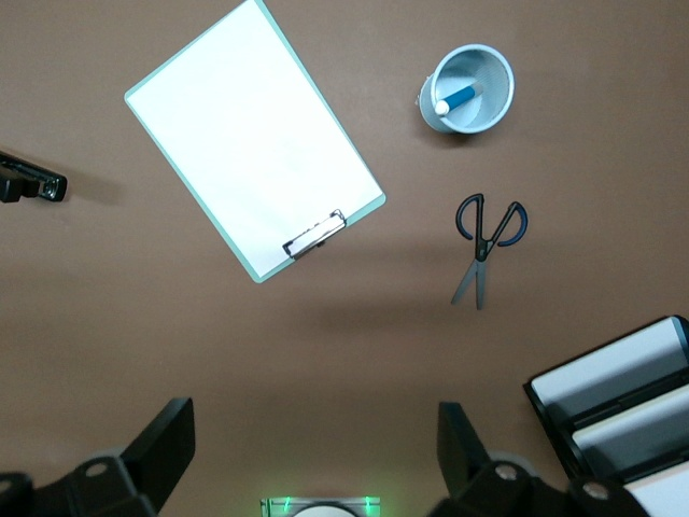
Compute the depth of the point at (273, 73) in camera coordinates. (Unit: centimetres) 53.9 cm
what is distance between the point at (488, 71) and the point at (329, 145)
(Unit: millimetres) 212 mm
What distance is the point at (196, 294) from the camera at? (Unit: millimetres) 608 mm
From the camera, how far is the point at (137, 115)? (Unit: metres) 0.556 m
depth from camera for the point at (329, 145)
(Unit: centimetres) 55.6 cm
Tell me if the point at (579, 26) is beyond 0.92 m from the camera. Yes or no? No
